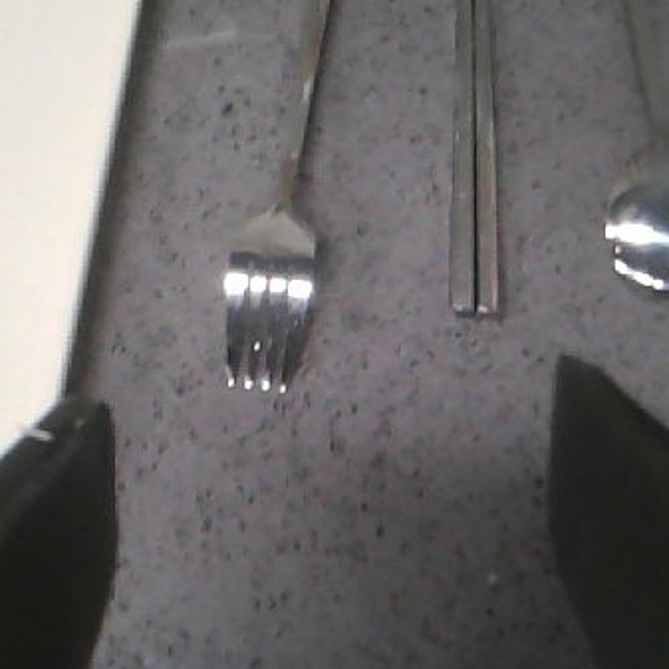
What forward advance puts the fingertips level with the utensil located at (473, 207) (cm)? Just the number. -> 17
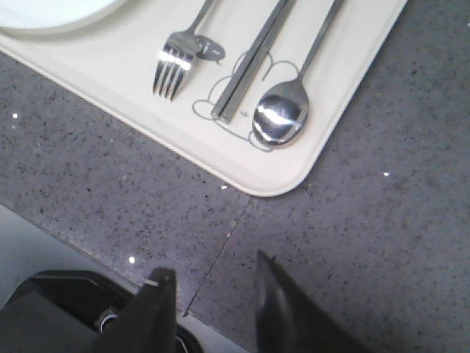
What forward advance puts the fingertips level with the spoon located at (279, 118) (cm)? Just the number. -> 19
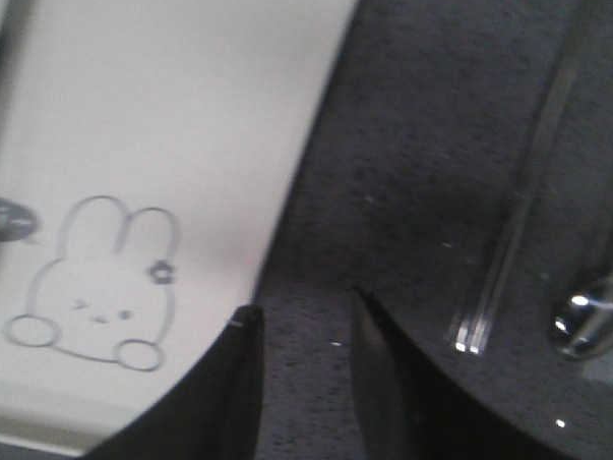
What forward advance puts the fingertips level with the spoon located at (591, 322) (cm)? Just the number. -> 12
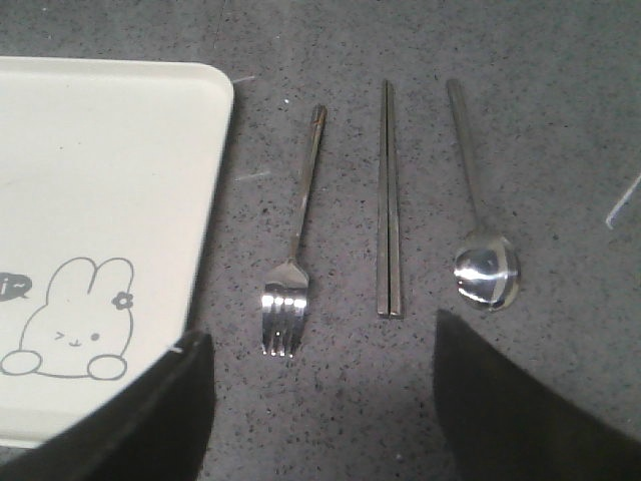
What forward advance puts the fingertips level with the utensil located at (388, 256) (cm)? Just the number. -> 17
